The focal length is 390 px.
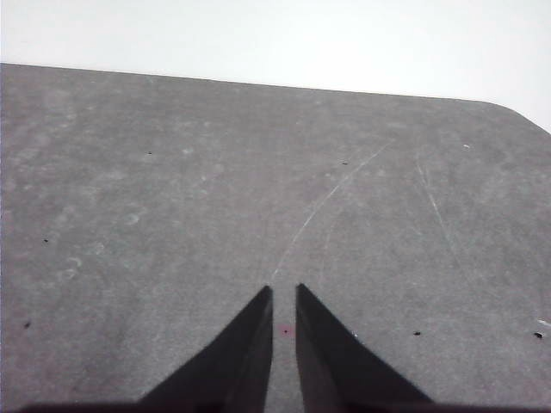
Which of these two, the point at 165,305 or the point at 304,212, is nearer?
the point at 165,305

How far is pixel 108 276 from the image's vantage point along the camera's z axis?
0.914ft

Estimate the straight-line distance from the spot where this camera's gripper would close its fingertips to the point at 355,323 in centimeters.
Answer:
16.1

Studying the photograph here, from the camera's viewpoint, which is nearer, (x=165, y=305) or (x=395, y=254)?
(x=165, y=305)

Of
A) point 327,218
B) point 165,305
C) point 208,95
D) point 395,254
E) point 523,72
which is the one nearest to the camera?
point 165,305

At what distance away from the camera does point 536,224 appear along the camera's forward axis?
15.84 inches

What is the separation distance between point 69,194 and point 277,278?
0.21m

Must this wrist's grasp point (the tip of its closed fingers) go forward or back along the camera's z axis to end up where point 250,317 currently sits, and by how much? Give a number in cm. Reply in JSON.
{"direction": "back", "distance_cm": 2.5}

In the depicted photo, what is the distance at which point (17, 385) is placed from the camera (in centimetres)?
20.6

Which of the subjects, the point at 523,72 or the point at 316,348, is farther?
the point at 523,72

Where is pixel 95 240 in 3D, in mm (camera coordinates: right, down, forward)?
(-148, 28, 309)

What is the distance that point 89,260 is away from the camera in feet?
0.95

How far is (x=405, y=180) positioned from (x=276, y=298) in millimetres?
247

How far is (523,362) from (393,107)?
50.1 cm

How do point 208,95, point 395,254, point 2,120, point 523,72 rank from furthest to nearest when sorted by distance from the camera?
point 523,72 → point 208,95 → point 2,120 → point 395,254

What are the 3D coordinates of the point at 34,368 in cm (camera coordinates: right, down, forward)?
(-13.7, 9.1, 21.5)

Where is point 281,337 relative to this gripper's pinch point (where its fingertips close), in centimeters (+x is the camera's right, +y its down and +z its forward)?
(-0.1, 5.6, 12.8)

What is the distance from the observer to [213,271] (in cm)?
29.3

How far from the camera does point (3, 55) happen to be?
2.069 feet

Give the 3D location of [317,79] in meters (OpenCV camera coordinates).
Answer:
(0.061, -0.221, 0.682)

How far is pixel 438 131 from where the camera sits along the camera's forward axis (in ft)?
1.97

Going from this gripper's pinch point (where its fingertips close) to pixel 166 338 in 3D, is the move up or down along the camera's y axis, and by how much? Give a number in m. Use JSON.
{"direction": "down", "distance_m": 0.053}

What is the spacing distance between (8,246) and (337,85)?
55.7 centimetres

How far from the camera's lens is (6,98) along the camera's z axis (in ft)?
1.71

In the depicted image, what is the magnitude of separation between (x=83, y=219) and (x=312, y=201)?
20.8 centimetres

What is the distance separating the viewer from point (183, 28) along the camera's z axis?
0.62 m

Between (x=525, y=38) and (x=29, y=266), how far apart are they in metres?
0.77
